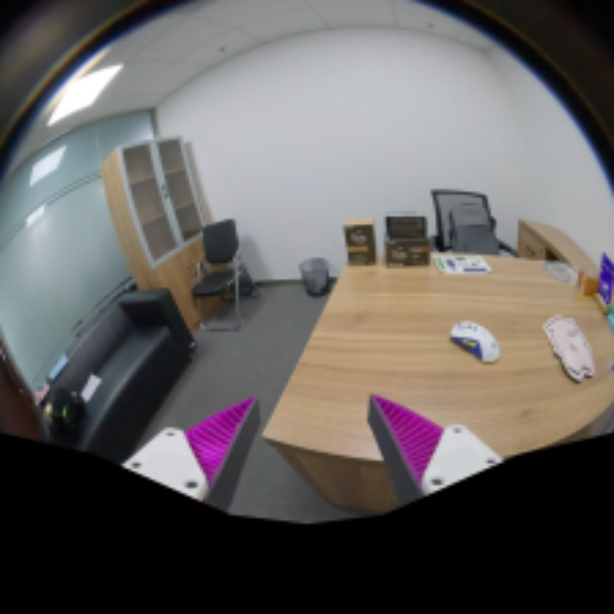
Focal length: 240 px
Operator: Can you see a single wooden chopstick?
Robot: no
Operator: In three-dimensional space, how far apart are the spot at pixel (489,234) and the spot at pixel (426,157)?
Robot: The distance is about 79.8 centimetres.
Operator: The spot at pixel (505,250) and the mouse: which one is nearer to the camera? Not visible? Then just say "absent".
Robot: Going with the mouse.
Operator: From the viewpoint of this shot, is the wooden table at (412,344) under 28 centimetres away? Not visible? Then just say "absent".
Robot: no
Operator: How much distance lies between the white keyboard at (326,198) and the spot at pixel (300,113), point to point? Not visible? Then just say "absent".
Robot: absent
